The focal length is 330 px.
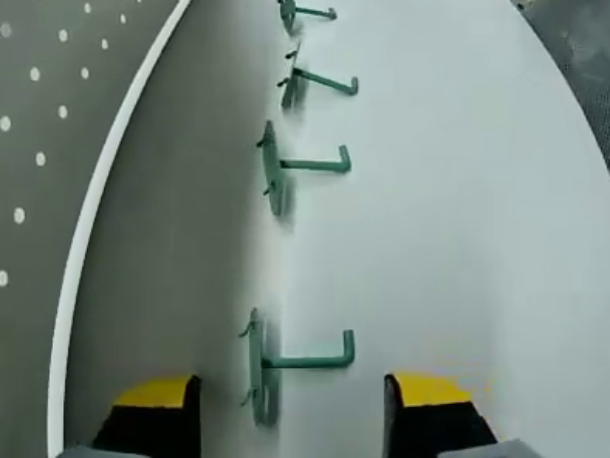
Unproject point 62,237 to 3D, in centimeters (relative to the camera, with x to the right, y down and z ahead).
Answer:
(-11.2, 0.4, 12.2)

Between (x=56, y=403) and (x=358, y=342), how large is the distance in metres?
0.146

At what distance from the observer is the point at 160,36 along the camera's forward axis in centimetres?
19.6

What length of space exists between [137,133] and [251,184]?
7.9 cm

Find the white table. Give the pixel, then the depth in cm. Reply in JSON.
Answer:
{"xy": [471, 203], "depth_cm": 15.7}

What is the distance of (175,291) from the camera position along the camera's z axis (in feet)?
0.442

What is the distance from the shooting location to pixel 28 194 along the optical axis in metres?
0.096

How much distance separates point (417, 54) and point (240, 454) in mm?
259

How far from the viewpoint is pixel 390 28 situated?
21.3cm

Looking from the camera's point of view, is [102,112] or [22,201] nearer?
[22,201]

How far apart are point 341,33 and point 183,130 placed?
134mm

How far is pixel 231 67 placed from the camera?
18.8 centimetres

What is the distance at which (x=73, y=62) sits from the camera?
11.0 centimetres

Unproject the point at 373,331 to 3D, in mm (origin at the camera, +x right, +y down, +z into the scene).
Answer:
(29, 44, 132)

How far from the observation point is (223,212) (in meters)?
0.150

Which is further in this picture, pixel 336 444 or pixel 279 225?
pixel 279 225

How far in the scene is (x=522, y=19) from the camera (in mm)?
253

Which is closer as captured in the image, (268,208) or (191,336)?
(191,336)
